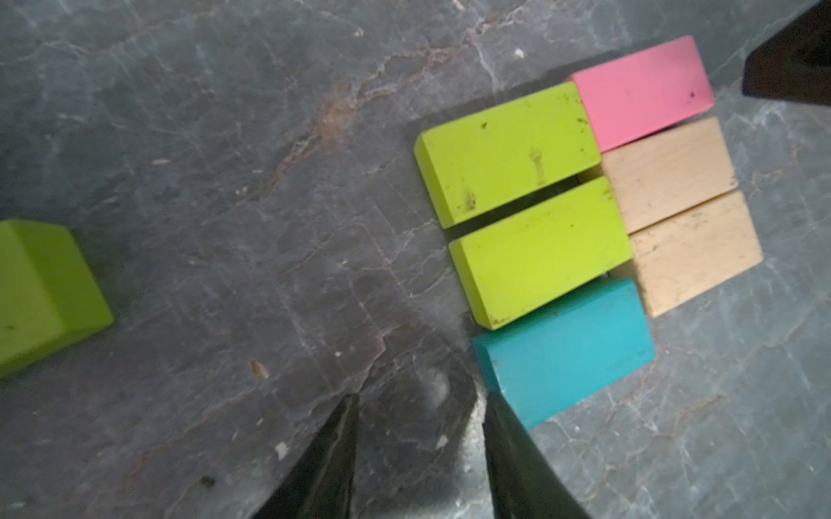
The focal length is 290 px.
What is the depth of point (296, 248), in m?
0.095
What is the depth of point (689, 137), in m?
0.114
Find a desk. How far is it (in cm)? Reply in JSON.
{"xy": [225, 180], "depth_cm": 9.2}
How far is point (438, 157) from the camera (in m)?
0.092
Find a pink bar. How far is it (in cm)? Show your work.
Pixel: (643, 90)
Endpoints: (630, 55), (660, 130)
Apparent span = sqrt((660 - 630)^2 + (130 - 55)^2) = 81 px
Real span ≈ 2.9 cm
Distance = focal length * real span / apparent span = 290 * 2.9 / 81 = 10.4 cm
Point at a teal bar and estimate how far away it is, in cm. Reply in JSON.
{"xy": [566, 350], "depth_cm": 9.7}
